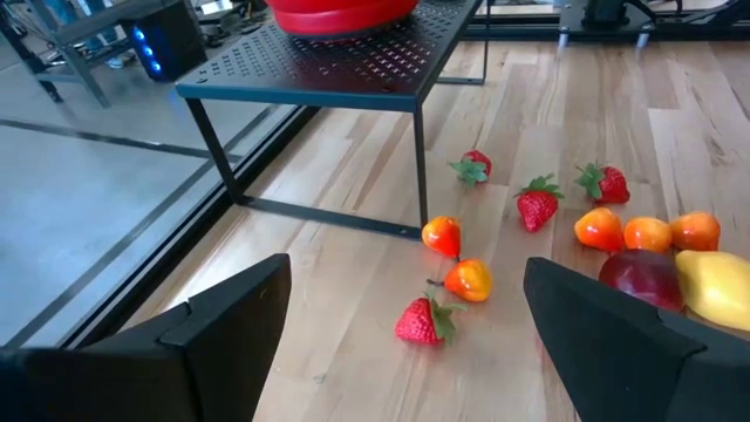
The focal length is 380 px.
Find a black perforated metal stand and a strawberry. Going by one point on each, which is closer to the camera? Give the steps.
Black perforated metal stand: at (373, 72), depth ~ 28.7 cm
Strawberry: at (537, 197), depth ~ 32.2 cm
Depths: 28.7 < 32.2
Closer: black perforated metal stand
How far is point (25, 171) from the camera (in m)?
2.248
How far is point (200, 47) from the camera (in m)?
3.199
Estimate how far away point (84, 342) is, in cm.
29.2
